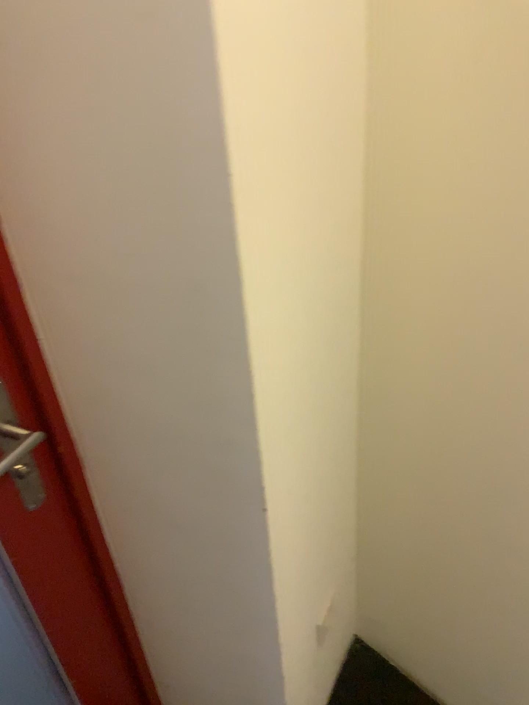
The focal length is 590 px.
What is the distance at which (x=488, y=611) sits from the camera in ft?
3.60

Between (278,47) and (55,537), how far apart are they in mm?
763

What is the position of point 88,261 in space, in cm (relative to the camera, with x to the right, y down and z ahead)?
(-20, -9, 66)

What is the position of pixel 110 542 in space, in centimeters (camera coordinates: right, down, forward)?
(-26, 34, 99)

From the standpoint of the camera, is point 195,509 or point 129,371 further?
point 195,509

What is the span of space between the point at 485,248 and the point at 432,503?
0.52 m

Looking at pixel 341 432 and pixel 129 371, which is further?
pixel 341 432

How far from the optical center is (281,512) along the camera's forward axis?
0.84 metres

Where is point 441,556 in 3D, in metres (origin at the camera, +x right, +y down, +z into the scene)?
(0.34, 0.41, 1.13)

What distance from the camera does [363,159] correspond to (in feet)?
2.80

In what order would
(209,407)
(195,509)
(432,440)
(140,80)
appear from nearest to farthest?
(140,80), (209,407), (195,509), (432,440)

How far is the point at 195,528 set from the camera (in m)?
0.86

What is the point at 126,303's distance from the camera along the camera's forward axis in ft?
2.19

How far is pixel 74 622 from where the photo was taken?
3.29 feet

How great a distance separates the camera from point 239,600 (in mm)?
913

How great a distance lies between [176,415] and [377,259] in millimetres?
416

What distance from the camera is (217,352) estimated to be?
65 centimetres

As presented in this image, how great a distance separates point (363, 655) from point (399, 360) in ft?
3.00

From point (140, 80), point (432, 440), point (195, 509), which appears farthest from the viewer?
point (432, 440)

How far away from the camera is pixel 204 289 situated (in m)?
0.61

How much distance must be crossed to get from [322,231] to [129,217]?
0.29 m

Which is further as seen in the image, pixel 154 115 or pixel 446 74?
pixel 446 74

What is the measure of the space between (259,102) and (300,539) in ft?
2.27
